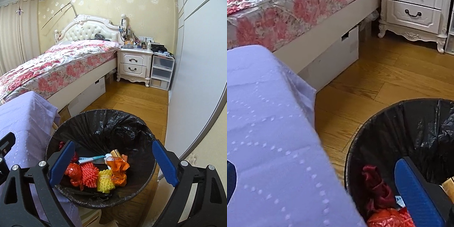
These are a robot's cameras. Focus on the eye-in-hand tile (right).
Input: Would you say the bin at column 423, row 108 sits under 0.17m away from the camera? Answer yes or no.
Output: no
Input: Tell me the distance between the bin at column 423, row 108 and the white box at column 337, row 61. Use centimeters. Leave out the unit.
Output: 99.6
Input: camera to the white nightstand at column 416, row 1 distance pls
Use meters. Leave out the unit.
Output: 1.422
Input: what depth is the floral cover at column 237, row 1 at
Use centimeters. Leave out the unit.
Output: 60.9
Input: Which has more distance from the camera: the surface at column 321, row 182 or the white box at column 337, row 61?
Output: white box at column 337, row 61
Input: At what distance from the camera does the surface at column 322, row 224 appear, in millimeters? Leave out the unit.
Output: 144
